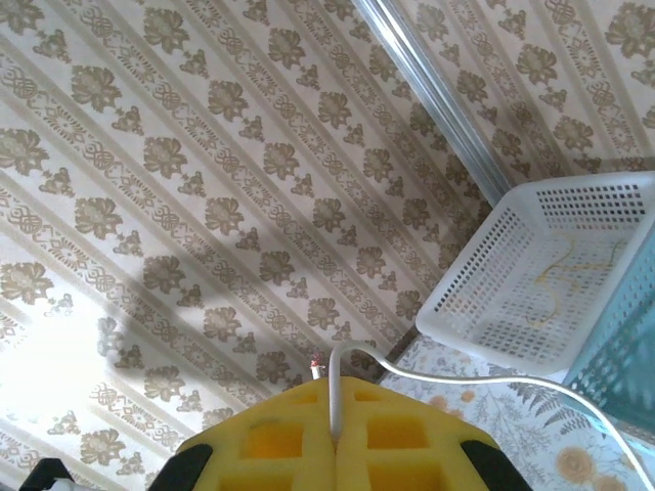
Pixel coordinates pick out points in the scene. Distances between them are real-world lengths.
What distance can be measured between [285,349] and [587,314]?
20.07 inches

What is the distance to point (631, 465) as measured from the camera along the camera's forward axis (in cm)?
42.2

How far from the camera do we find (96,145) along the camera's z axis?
61.0cm

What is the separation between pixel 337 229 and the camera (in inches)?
30.61

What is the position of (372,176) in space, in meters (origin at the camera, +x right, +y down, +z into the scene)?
(0.082, -0.135, 0.789)

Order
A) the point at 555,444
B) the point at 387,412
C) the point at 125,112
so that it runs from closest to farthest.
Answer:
the point at 387,412
the point at 555,444
the point at 125,112

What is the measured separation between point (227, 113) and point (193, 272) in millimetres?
279

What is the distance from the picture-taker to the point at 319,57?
720mm

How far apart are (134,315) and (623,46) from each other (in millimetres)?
805

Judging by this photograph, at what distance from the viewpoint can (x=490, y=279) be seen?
717mm

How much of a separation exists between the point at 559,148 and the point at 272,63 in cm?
52.4

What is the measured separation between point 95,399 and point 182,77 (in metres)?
0.551

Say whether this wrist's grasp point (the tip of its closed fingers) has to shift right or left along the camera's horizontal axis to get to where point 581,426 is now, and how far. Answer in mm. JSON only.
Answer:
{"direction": "right", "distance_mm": 304}

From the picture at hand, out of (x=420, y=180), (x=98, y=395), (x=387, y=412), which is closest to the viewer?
(x=387, y=412)

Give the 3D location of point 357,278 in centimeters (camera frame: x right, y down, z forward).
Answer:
(5.5, 6.8, 80.8)

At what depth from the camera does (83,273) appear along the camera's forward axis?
62.8 centimetres

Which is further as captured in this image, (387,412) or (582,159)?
(582,159)

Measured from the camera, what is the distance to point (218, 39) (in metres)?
0.654

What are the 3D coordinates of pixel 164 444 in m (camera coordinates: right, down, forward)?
(-0.298, 0.357, 0.709)

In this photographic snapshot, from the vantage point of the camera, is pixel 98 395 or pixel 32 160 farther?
pixel 98 395

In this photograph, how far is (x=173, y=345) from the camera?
0.693m

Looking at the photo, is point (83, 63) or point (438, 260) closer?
point (83, 63)

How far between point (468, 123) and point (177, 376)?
29.15 inches

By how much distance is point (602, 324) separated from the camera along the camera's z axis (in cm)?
46.7

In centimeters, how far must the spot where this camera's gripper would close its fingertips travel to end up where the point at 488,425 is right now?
56.3

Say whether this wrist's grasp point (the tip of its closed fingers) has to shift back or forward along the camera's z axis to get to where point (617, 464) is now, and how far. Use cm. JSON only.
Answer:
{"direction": "forward", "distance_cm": 33.7}

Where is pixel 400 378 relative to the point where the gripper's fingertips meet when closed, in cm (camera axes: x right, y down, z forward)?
(12.9, 21.3, 64.8)
